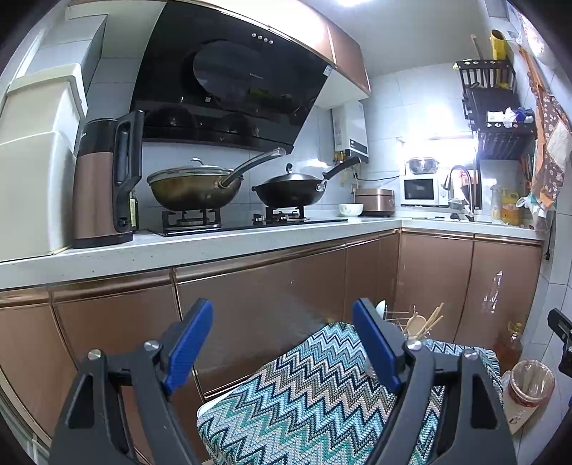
Prompt: How much distance separates the camera from the point at (x=211, y=356), in centimetres? Reply in plain English.
Response: Roughly 42 cm.

Prompt: How far is the kettle near (x=104, y=186) from me, looking through this camera, in centimetres? Reply in plain English.
Response: 30 cm or so.

Prompt: Which is more close to camera, the point at (x=287, y=363) or the point at (x=339, y=212)? Reply in plain English.
Response: The point at (x=287, y=363) is closer.

Prompt: Please report the distance between the lens and the point at (x=185, y=218). [centimetres] Reply in plain English.
Response: Close to 67 cm.

